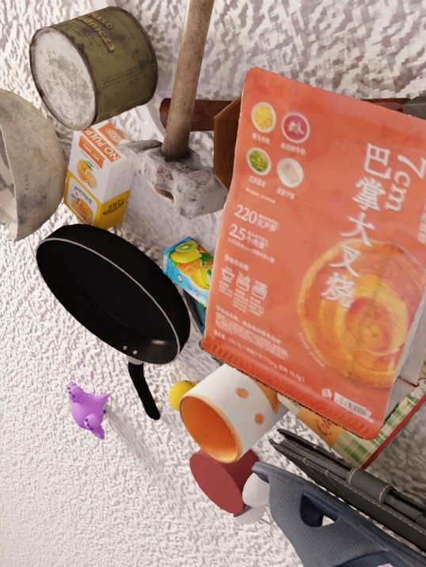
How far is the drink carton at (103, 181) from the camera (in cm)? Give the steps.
Endpoints: (109, 120), (90, 224)
True size ≈ 11.4 cm
Size in the image = sqrt((109 - 90)^2 + (224 - 120)^2) = 106 px
Focal length ≈ 720 px
Distance from the camera = focal length * true size / size in the image = 720 * 11.4 / 106 = 77.4 cm
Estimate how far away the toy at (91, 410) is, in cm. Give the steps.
Endpoints: (71, 383), (102, 438)
True size ≈ 9.9 cm
Size in the image = sqrt((102 - 71)^2 + (438 - 383)^2) = 63 px
Distance from the camera = focal length * true size / size in the image = 720 * 9.9 / 63 = 113.1 cm
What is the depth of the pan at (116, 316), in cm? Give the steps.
Endpoints: (36, 255), (160, 415)
True size ≈ 25.0 cm
Size in the image = sqrt((160 - 36)^2 + (415 - 255)^2) = 202 px
Distance from the camera = focal length * true size / size in the image = 720 * 25.0 / 202 = 89.1 cm
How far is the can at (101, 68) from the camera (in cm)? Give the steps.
Endpoints: (37, 90), (150, 42)
True size ≈ 10.8 cm
Size in the image = sqrt((150 - 37)^2 + (90 - 42)^2) = 123 px
Distance from the camera = focal length * true size / size in the image = 720 * 10.8 / 123 = 63.2 cm
